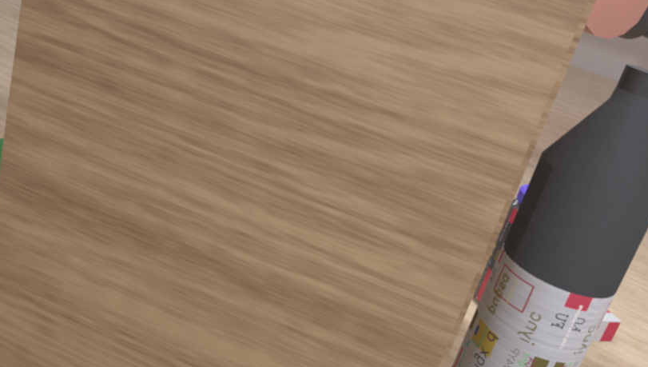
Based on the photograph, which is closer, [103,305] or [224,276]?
[224,276]

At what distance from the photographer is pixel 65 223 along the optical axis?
0.404 m

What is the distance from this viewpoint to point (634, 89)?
47.9 centimetres

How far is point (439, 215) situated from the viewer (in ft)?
1.106

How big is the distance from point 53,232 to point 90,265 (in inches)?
1.15

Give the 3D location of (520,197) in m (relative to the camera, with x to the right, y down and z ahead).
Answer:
(0.209, 0.015, 0.749)

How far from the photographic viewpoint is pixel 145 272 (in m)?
0.397

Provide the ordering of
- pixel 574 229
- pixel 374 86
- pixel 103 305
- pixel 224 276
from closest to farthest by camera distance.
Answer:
pixel 374 86 → pixel 224 276 → pixel 103 305 → pixel 574 229

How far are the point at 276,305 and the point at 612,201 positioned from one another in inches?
9.64

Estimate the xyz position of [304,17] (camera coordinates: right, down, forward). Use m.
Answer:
(-0.009, -0.078, 0.331)

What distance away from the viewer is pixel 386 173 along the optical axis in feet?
1.113

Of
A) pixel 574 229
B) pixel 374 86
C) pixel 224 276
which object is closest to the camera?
pixel 374 86

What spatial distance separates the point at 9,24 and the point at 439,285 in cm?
120.8

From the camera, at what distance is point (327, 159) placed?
0.346 m

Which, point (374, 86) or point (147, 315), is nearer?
point (374, 86)

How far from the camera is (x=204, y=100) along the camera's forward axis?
35.8 centimetres

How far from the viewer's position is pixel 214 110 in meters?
0.357

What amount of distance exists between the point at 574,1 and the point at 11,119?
301 millimetres

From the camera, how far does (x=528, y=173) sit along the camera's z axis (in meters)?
1.381

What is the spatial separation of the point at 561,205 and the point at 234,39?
0.267m

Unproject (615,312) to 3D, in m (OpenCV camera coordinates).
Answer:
(0.364, 0.161, 0.883)

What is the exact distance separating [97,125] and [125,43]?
4.9 cm

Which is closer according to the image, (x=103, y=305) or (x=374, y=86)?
(x=374, y=86)
